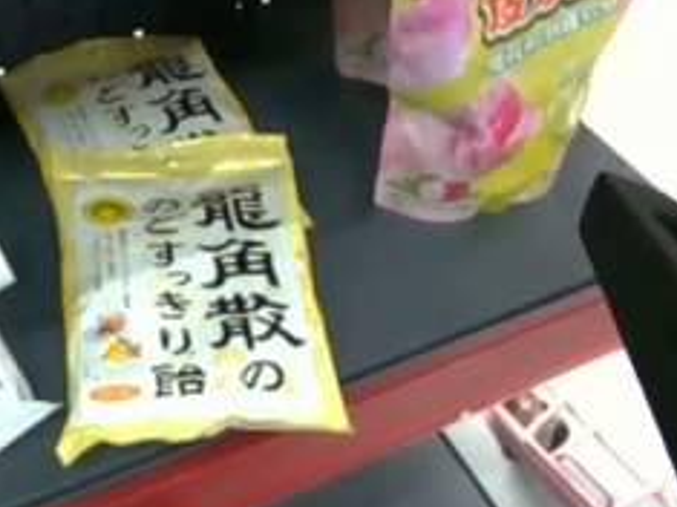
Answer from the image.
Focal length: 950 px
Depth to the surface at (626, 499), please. Approx. 88.6 centimeters
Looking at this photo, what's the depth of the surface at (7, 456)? Approx. 40.5 centimeters
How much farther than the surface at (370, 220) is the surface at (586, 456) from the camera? Approx. 41.4 centimeters
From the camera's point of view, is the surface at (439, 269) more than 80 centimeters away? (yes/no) No
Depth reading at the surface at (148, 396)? Approx. 41.6 centimeters
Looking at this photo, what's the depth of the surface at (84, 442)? Approx. 40.9 centimeters
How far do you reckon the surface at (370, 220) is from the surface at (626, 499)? Approx. 47.2 centimeters
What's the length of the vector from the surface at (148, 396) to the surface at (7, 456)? Approx. 6.9 centimeters
